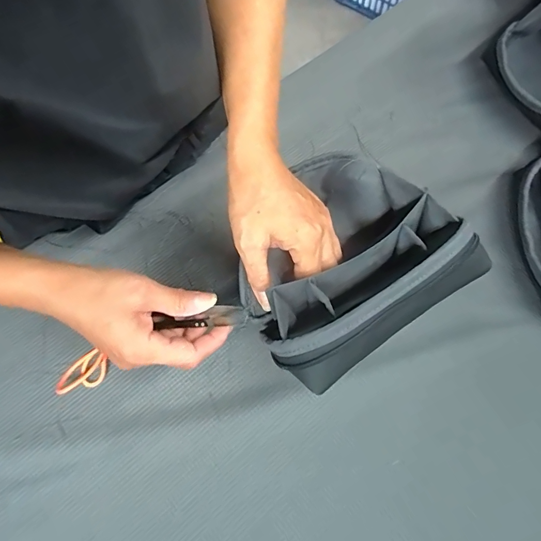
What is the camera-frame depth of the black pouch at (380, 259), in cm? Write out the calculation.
Edges: (274, 361), (463, 220)
Actual size across the line of sight ≈ 17.8 cm
Size in the image = √((463 - 274)² + (361 - 220)²) = 236 px
Focal length ≈ 380 px
Distance from the camera = focal length · actual size / size in the image = 380 · 17.8 / 236 = 28.7 cm
